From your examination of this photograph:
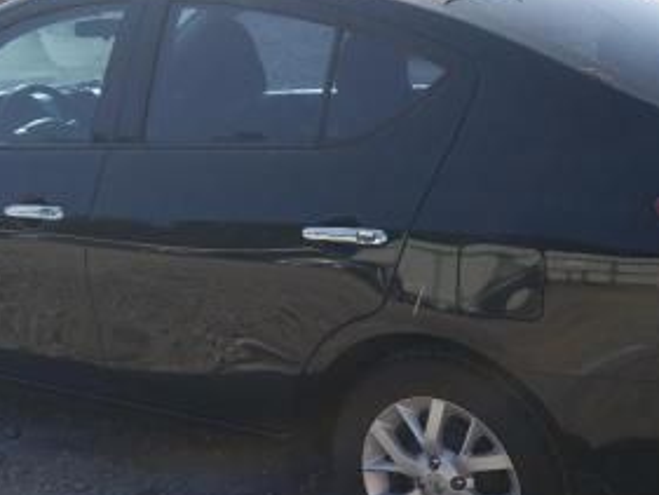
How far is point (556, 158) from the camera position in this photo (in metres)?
3.04

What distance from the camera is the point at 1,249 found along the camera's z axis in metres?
4.16

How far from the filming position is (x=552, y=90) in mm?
3109

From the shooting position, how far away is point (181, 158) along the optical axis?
373 centimetres

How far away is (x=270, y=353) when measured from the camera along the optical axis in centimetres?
355

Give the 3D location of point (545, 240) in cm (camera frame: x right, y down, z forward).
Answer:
(51, -2, 300)

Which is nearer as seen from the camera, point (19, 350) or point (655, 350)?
point (655, 350)

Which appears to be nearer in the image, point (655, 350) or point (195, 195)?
point (655, 350)

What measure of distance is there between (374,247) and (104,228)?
99 centimetres

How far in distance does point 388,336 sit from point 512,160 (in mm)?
569

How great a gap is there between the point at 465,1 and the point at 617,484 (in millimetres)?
1355

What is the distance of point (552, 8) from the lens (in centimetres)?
356

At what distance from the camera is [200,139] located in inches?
147

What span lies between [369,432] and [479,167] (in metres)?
0.79

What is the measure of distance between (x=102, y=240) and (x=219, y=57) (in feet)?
2.17

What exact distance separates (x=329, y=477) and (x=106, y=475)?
0.78 meters

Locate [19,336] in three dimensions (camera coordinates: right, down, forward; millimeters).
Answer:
(-1035, 298, 4206)

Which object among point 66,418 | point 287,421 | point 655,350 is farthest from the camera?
point 66,418

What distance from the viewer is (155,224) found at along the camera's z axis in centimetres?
371

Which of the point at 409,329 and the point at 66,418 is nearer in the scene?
the point at 409,329

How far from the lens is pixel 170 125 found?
150 inches

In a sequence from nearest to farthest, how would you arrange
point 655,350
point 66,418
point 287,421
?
point 655,350 → point 287,421 → point 66,418

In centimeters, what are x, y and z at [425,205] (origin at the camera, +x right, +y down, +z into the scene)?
(24, -11, 318)
